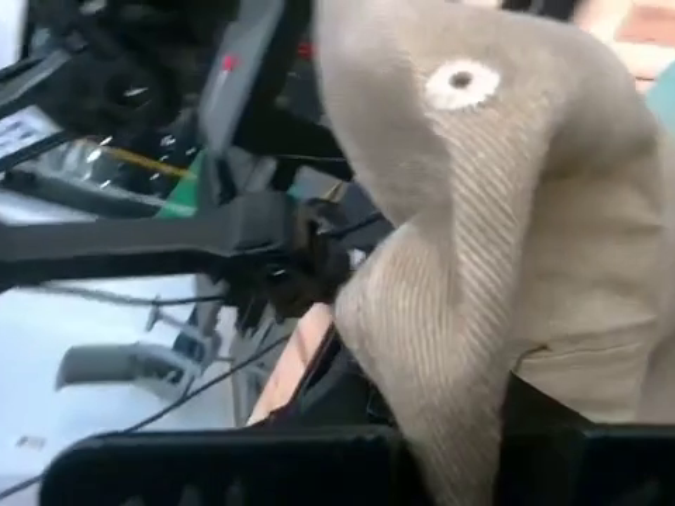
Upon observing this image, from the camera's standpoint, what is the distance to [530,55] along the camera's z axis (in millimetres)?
73

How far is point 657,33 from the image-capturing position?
0.242 m

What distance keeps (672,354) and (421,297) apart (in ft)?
0.465

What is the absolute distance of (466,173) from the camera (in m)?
0.066

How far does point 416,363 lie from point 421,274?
0.014 m

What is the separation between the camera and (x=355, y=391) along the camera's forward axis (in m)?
0.069

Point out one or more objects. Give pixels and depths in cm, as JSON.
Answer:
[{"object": "tan hat", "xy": [521, 211], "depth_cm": 6.5}]

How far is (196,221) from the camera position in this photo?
1.211ft

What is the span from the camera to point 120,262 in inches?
14.03

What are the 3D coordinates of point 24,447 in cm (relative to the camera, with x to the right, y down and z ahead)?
(-153.9, 96.1, 234.7)

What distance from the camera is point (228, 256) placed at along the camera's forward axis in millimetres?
351

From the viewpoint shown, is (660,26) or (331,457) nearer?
(331,457)

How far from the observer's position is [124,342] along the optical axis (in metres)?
2.660

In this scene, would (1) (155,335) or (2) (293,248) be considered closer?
(2) (293,248)

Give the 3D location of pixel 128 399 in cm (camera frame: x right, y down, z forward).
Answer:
(-114.7, 81.1, 259.3)

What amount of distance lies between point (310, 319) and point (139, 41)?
1.187 feet

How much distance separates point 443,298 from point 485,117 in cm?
2.8

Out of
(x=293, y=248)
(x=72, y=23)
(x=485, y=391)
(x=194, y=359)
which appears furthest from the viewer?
(x=194, y=359)
